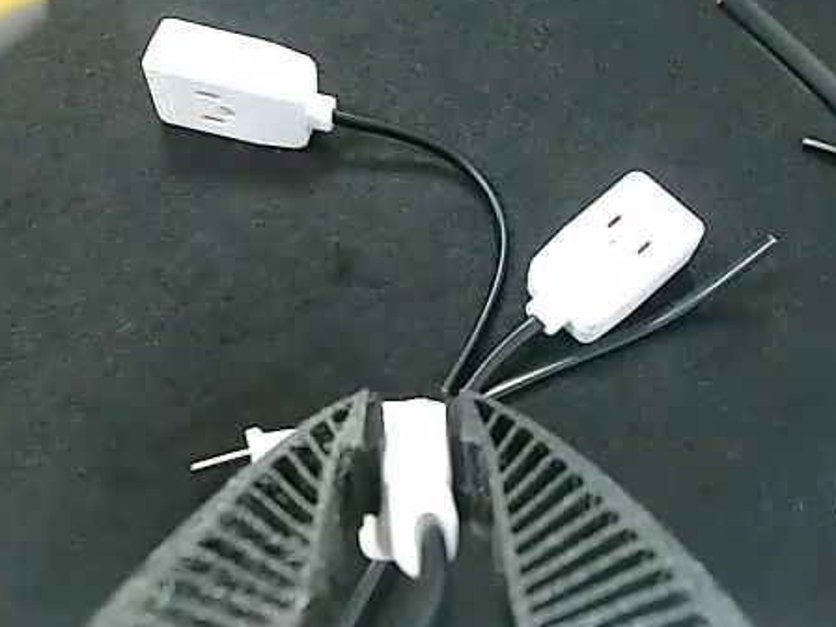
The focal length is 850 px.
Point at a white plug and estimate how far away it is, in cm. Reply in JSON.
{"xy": [624, 247], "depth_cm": 24.6}
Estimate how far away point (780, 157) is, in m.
0.290
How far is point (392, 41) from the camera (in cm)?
29.8
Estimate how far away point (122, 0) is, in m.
0.296
